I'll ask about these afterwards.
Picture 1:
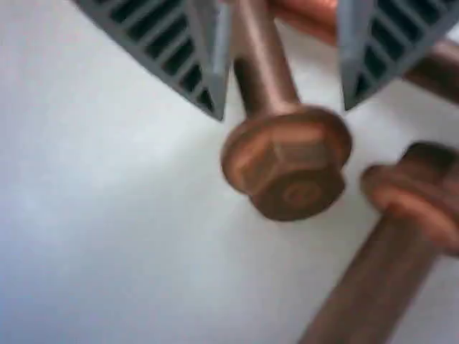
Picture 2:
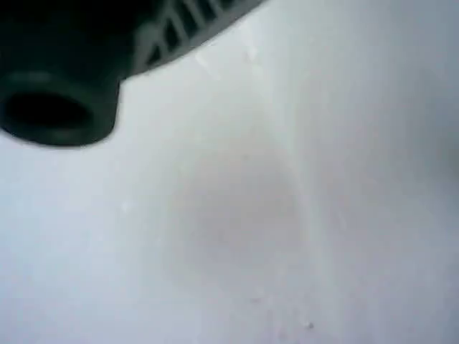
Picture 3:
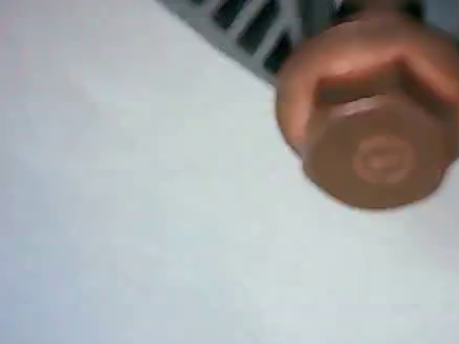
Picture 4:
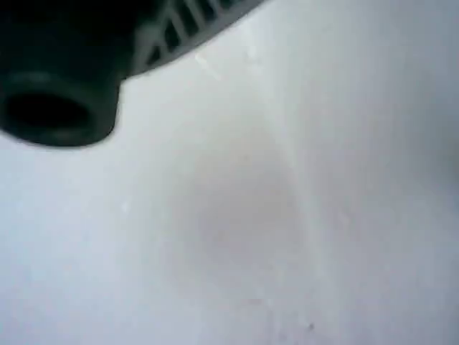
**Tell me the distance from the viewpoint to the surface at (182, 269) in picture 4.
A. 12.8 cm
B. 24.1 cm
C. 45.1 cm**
B.

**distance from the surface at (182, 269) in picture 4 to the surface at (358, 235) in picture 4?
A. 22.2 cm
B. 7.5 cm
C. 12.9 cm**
C.

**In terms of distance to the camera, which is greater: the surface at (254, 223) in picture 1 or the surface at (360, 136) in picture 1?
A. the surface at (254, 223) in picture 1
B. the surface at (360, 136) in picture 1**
A.

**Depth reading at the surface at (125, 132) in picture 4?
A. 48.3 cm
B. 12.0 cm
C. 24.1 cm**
C.

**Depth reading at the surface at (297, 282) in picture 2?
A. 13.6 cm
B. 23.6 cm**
B.

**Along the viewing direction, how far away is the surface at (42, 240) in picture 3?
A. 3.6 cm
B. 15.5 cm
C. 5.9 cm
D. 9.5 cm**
B.

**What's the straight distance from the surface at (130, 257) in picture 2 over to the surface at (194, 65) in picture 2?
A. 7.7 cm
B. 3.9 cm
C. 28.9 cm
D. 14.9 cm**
D.

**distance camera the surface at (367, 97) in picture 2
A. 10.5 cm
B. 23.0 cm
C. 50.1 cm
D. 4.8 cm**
B.

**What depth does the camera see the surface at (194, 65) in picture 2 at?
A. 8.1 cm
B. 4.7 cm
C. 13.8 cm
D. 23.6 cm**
D.

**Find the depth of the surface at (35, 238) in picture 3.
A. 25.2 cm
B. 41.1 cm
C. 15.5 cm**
C.

